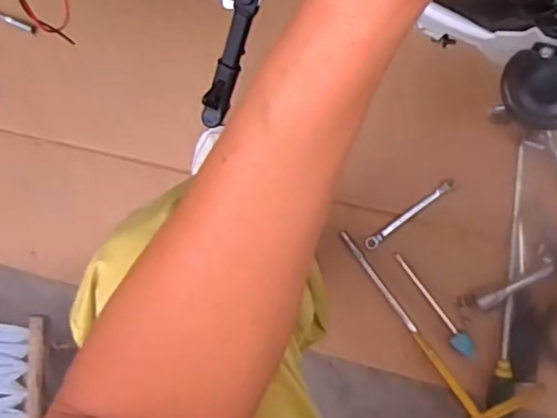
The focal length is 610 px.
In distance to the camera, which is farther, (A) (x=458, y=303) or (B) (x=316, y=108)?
(A) (x=458, y=303)

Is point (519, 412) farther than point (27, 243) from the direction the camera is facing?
No

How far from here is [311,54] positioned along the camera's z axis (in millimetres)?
215

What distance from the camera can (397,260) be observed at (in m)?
0.79

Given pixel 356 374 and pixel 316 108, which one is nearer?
pixel 316 108

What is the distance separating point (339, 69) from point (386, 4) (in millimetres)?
27

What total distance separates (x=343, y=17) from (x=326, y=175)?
0.07 meters

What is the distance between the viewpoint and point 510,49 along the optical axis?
531 millimetres

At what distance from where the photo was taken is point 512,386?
75.1cm

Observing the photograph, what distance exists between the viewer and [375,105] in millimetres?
785

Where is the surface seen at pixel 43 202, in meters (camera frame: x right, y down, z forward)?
(-0.345, -0.011, 0.898)

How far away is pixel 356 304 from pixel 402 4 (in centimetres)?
62.8

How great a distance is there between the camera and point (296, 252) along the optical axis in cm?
26.1

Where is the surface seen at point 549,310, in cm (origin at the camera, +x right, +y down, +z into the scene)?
(32.9, 12.1, 74.0)

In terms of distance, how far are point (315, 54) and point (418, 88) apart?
591mm

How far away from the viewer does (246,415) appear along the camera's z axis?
0.951 feet

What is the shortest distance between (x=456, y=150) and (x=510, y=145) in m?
0.07

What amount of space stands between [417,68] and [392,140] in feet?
0.32

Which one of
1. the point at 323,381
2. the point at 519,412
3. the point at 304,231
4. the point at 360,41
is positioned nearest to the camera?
the point at 360,41

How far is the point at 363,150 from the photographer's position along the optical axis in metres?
0.79

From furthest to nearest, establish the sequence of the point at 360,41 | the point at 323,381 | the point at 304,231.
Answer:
the point at 323,381, the point at 304,231, the point at 360,41

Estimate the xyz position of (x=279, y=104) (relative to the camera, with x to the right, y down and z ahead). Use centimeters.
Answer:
(0.1, -3.9, 22.4)

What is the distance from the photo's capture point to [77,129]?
886 millimetres
